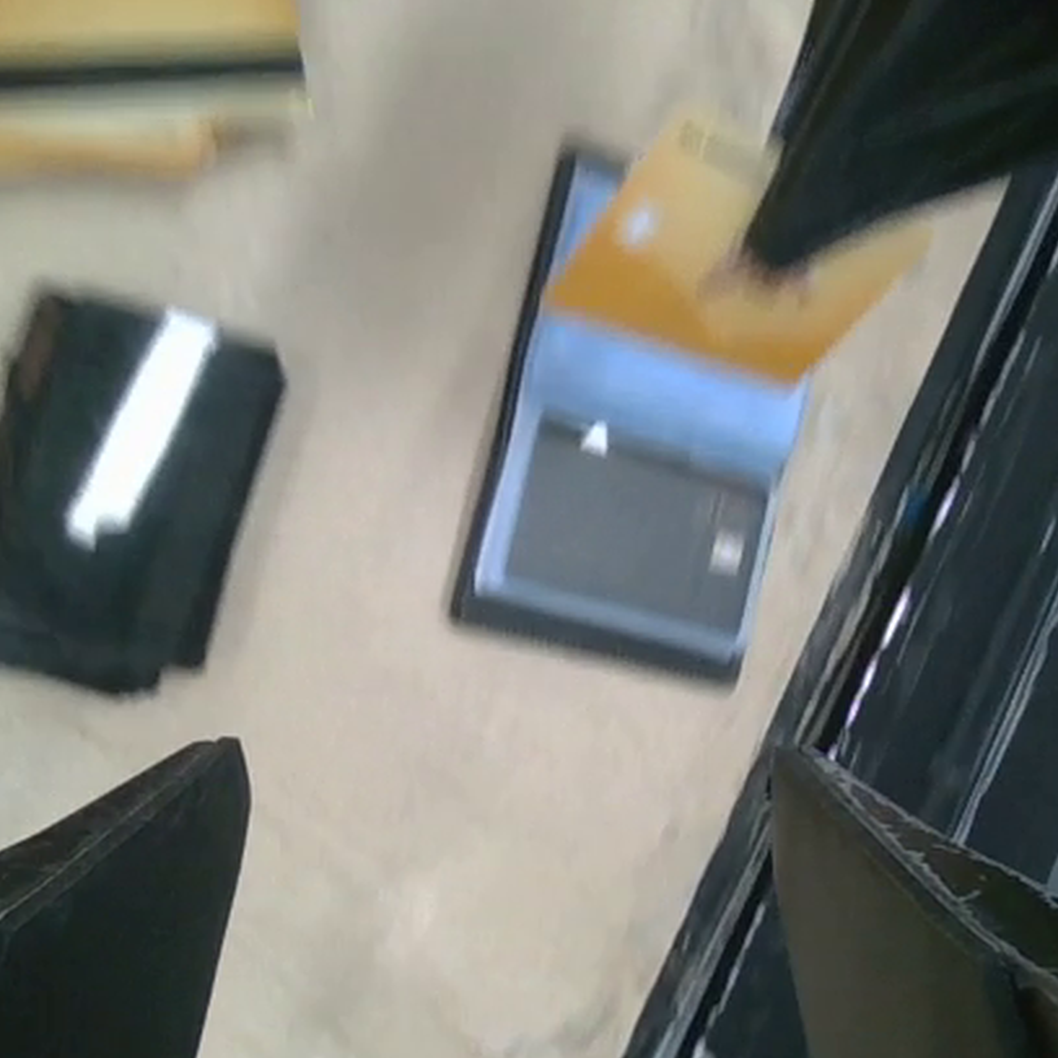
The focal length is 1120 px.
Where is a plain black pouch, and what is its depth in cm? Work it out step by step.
Position in the image: (89, 564)
Edge pixels: (54, 676), (160, 313)
Apparent size = √((160 - 54)² + (676 - 313)²) = 378 px
True size ≈ 9.9 cm
Depth = focal length · true size / apparent size = 1120 · 9.9 / 378 = 29.3 cm
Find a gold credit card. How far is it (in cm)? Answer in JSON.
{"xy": [654, 283], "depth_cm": 24.5}
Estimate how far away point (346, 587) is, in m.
0.336
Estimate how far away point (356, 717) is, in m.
0.338
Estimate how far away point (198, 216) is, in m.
0.318
